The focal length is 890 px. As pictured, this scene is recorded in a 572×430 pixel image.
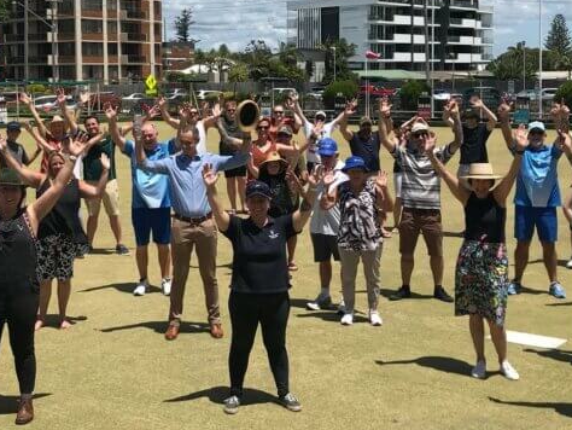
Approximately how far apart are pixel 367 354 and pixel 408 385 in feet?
2.81

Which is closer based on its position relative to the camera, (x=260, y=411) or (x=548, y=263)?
(x=260, y=411)

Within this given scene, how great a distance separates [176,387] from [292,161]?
2.83 metres

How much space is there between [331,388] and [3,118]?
102 ft

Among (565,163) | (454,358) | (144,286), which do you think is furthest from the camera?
(565,163)

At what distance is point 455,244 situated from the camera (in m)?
13.6

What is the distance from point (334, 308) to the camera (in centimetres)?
971

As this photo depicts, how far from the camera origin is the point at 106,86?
66.3 metres

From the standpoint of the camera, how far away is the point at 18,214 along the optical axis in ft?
19.9

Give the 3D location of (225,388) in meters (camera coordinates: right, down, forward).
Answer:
(-0.49, 1.37, 7.18)

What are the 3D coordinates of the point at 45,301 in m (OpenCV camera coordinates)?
(-2.41, 0.87, 8.82)

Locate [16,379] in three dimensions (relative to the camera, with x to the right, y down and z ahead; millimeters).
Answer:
(-2219, 1355, 7278)

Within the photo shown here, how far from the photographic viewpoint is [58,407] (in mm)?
6662

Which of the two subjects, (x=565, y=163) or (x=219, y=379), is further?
(x=565, y=163)

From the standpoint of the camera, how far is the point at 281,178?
27.7ft

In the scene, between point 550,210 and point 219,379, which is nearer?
point 219,379

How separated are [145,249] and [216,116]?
1762 mm

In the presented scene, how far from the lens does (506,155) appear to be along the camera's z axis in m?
27.3

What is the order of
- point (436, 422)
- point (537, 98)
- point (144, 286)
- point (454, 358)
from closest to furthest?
point (436, 422)
point (454, 358)
point (144, 286)
point (537, 98)

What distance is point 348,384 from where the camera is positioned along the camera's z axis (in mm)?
7322

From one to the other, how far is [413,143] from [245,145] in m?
2.20

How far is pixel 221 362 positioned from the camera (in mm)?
7824

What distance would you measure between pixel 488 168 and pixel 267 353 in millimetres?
2312
